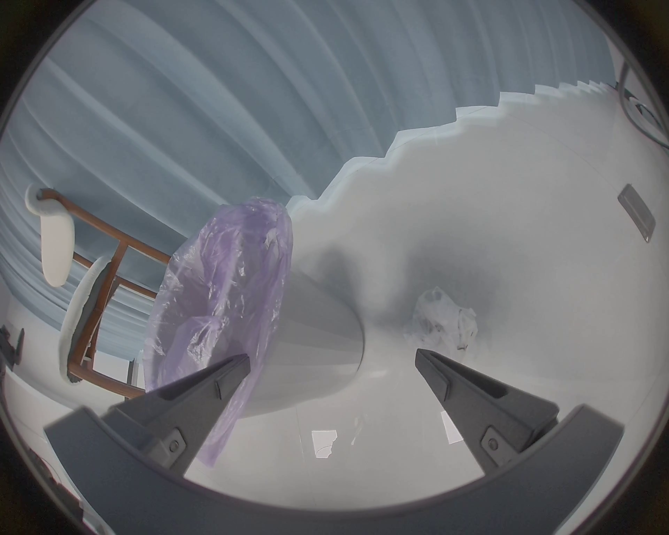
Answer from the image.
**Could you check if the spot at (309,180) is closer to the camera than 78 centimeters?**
Yes

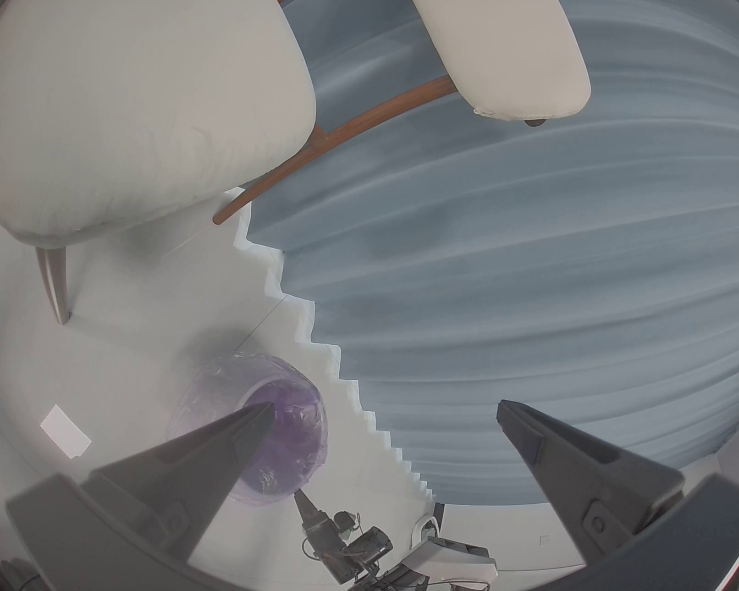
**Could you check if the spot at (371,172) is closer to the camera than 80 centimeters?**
Yes

